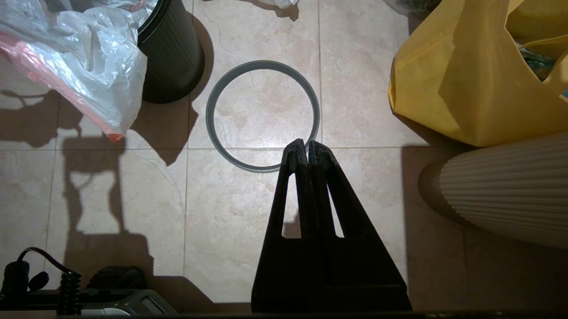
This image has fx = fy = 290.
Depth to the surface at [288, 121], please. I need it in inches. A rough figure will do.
25

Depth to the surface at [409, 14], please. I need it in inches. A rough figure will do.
26

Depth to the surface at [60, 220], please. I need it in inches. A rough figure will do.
25

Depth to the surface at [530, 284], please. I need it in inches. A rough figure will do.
24

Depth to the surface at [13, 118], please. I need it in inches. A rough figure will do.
26

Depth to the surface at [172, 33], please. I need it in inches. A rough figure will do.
18

